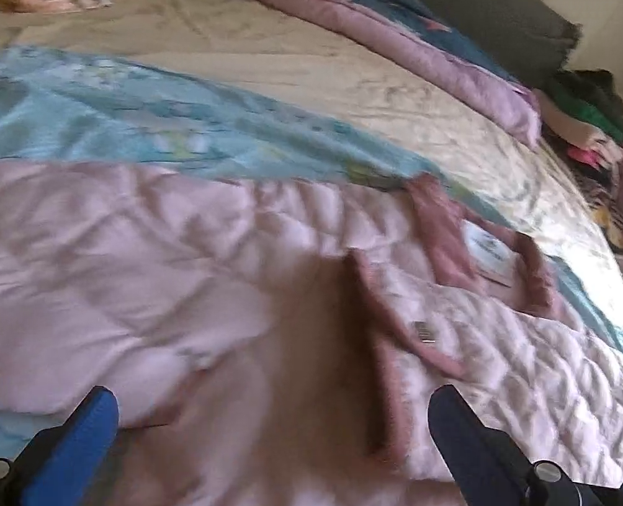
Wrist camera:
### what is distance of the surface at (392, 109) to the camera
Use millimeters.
About 655 mm

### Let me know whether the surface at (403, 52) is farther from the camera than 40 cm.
Yes

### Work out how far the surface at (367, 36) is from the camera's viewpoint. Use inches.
About 36.4 in

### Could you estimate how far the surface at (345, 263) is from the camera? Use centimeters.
About 26.4 cm

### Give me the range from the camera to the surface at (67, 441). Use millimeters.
About 67 mm

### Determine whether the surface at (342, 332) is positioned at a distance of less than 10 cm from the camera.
No

